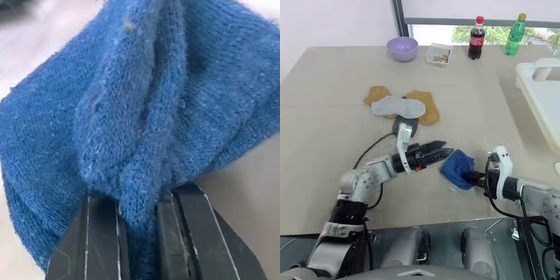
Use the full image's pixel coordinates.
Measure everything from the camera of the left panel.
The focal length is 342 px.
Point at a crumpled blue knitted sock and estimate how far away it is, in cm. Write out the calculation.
Position in the image: (175, 98)
Endpoints: (38, 264), (244, 7)
Apparent size = sqrt((244 - 38)**2 + (264 - 7)**2) = 329 px
Physical size ~ 8.6 cm
Distance = focal length * physical size / apparent size = 342 * 8.6 / 329 = 8.9 cm
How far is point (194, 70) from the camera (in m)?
0.090
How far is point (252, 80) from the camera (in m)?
0.082
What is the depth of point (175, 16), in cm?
9.1
